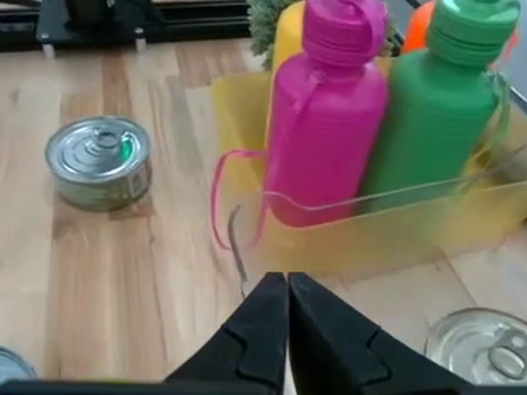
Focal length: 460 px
Which side, right or left, should the arm veer to deliberately nudge the loop-handled cap at (344, 37)?
(A) left (B) right
(B) right
Would rotating the camera to the right push the loop-handled cap at (344, 37) further from the centre of view?
(A) yes (B) no
(B) no
